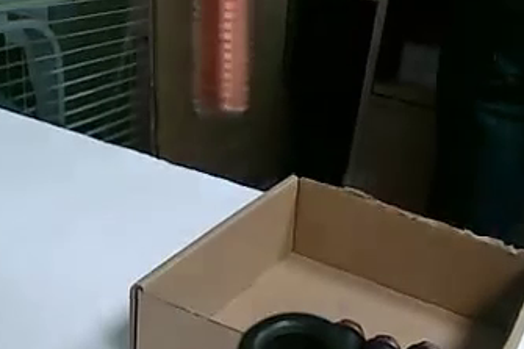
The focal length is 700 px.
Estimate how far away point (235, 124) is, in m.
1.450
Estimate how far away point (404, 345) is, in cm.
37.1
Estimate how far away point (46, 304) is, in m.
0.358
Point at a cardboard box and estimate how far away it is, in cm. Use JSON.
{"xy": [318, 249], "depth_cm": 42.8}
